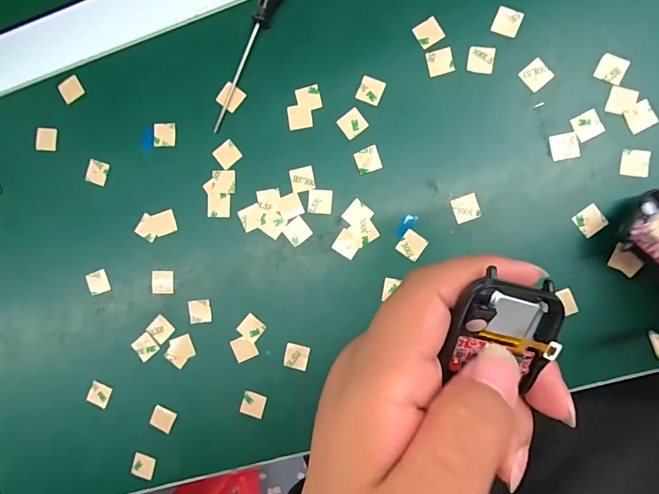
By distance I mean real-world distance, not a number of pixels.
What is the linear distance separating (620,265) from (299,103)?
22.0 cm

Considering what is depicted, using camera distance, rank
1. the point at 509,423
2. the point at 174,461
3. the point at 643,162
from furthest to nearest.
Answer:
1. the point at 174,461
2. the point at 643,162
3. the point at 509,423

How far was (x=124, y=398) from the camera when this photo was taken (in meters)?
0.28

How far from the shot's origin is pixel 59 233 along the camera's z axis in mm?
293

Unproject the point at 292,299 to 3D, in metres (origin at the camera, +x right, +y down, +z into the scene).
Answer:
(-0.025, 0.035, 0.269)

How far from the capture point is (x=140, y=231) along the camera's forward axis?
28.0 cm

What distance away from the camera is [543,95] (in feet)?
0.82

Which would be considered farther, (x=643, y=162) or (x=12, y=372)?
(x=12, y=372)

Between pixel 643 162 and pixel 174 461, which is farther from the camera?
pixel 174 461

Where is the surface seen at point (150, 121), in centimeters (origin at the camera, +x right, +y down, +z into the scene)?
(-12.2, -8.6, 28.1)

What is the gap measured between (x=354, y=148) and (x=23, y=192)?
0.24 m

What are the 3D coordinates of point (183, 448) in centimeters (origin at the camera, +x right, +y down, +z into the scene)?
(-9.9, 13.7, 27.8)

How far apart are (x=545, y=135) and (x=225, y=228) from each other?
0.687 ft

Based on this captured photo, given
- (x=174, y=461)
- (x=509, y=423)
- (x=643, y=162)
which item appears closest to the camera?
(x=509, y=423)

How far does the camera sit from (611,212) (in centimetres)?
24.4

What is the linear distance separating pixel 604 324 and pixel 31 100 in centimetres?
40.9

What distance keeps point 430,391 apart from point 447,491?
30 mm

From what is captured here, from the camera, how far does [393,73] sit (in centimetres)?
26.0

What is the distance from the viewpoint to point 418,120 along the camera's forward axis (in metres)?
0.26

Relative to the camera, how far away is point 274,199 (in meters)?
0.27

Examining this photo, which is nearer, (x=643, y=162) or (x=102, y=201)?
(x=643, y=162)

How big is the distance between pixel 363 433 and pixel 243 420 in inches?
6.62

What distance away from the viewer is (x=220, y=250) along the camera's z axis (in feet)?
0.90
